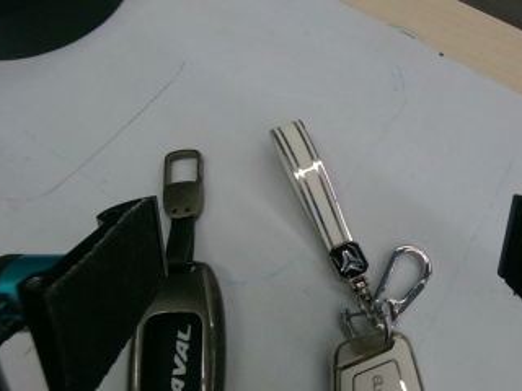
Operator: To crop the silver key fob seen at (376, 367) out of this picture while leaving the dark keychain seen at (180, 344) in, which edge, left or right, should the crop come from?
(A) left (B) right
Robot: B
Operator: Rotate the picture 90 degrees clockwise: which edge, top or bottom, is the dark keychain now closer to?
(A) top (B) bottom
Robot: A
